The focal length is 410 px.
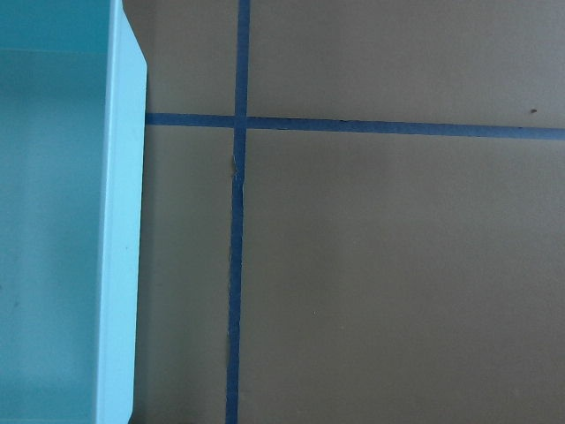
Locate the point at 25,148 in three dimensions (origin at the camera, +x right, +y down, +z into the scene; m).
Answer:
(-0.213, -0.051, 0.336)

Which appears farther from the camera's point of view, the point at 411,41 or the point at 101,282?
the point at 411,41

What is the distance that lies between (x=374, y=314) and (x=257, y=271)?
0.354 feet

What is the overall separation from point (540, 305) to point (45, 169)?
44.2 centimetres

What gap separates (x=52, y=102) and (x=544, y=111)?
16.84 inches

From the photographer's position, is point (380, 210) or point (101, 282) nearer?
point (101, 282)

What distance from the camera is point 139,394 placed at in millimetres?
339

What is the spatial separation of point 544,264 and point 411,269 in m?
0.121

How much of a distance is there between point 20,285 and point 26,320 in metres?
0.028

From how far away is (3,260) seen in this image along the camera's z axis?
0.333m

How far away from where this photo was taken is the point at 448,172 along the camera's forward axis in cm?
36.0

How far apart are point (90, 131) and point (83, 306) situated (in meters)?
0.146

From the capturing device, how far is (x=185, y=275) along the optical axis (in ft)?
1.129

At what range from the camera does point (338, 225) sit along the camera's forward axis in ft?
1.158

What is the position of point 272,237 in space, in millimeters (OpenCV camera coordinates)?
(-10, 23, 349)

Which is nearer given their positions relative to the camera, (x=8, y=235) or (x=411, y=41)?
(x=8, y=235)

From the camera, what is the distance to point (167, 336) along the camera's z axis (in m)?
0.342

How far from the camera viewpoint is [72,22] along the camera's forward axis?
30.7cm

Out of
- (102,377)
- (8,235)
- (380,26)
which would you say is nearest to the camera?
(102,377)

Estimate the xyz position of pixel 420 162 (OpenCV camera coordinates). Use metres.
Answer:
(0.120, -0.043, 0.359)

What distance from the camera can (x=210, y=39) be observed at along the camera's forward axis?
1.149 feet

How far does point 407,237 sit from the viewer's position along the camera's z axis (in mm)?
356

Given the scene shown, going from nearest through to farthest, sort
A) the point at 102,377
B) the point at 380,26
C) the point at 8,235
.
the point at 102,377 → the point at 8,235 → the point at 380,26
